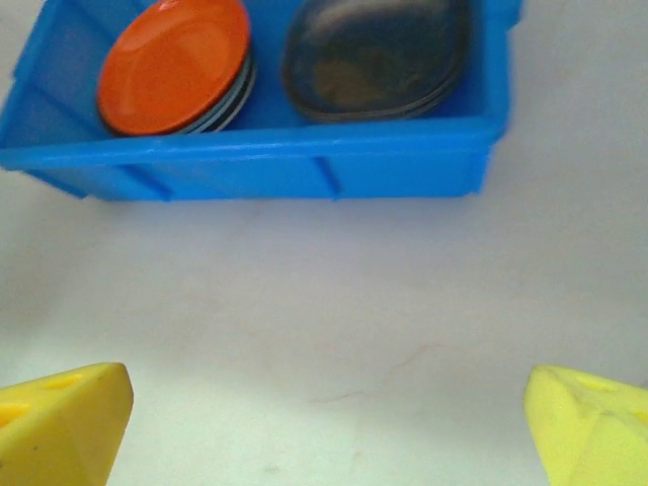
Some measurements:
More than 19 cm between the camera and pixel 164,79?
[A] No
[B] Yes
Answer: B
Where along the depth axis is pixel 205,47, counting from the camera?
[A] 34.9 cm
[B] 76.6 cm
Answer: A
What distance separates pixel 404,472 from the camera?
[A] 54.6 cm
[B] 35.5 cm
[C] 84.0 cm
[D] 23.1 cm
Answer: D
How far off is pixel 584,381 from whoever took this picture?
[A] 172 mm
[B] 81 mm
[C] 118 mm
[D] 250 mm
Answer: B
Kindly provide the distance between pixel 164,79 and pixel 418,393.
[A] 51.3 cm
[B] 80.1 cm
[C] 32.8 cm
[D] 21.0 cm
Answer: C
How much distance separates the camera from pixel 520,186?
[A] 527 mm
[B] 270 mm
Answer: B
